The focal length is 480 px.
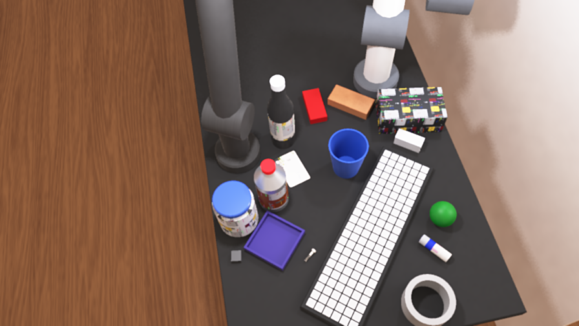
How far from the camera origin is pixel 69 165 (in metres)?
2.226

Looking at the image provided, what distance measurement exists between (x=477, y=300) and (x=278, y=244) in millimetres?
434

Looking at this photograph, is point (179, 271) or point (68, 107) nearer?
point (179, 271)

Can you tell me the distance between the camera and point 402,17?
1.063m

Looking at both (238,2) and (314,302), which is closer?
(314,302)

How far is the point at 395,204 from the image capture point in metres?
1.089

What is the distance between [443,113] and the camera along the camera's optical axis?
1146mm

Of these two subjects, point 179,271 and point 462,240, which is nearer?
point 462,240

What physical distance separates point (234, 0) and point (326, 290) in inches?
35.88

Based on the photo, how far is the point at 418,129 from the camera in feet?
3.879

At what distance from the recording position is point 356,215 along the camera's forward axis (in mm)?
1082

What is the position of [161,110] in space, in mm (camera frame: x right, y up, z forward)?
(-626, 255, 2352)

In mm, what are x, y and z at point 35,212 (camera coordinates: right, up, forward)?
(-1120, -218, 2117)

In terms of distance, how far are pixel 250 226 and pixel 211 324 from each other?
37.66 inches

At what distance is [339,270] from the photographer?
1022 millimetres

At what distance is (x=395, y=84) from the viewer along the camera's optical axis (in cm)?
123.6

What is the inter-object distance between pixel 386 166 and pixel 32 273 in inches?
63.26
